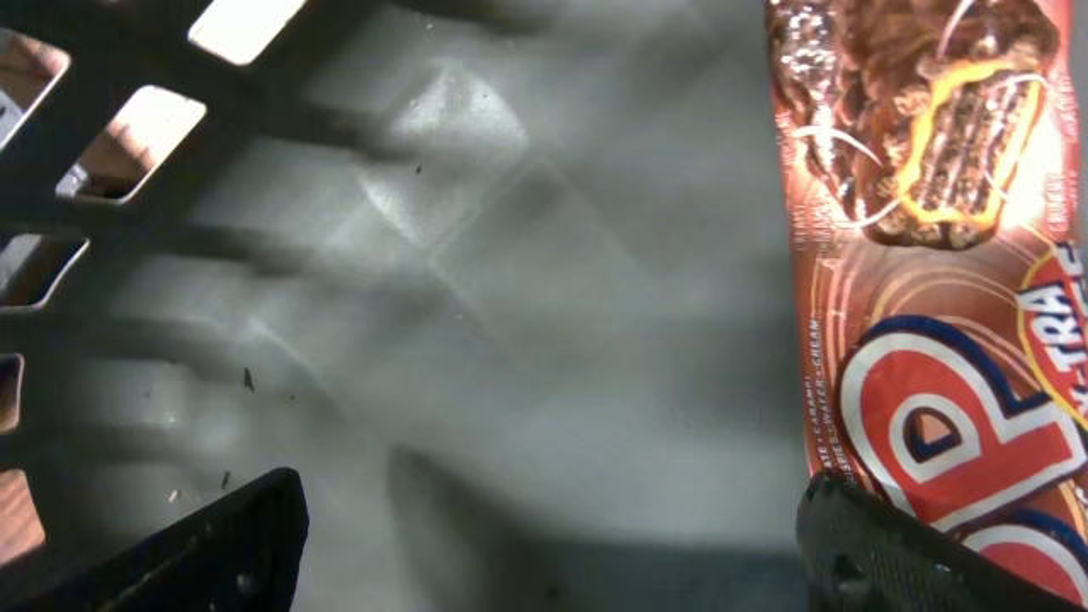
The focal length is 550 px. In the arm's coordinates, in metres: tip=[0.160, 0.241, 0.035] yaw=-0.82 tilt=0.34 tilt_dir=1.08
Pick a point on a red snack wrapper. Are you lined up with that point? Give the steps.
Red snack wrapper: pixel (927, 102)
Going straight down, the gripper lands at: (553, 454)
Gap right in the image ≈ 0.058 m
Gap up in the image ≈ 0.066 m
Image right, in the arm's axes = (cos(yaw), sin(yaw)) = (cos(-0.82), sin(-0.82)) = (0.682, -0.731)
Image up, in the arm's axes = (-sin(yaw), cos(yaw)) = (0.731, 0.682)
Move = gap right × image right + gap up × image up = 0.058 × (0.682, -0.731) + 0.066 × (0.731, 0.682) = (0.088, 0.003) m
New position = tip + move = (0.160, 0.241) + (0.088, 0.003) = (0.248, 0.244) m
Distance to move = √(0.088² + 0.003²) = 0.088 m
Lined up (within 0.02 m)? 0.088 ≥ 0.02, so no
